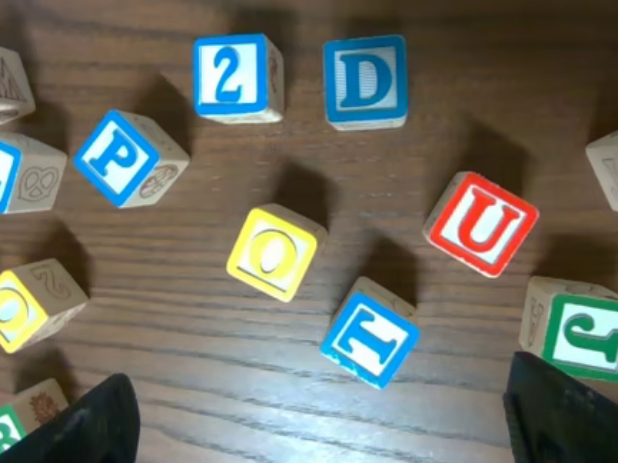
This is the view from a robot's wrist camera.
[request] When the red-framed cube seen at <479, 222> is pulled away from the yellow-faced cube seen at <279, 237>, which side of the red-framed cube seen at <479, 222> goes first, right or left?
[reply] Right
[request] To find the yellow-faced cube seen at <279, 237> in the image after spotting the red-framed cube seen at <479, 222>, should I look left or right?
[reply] Left
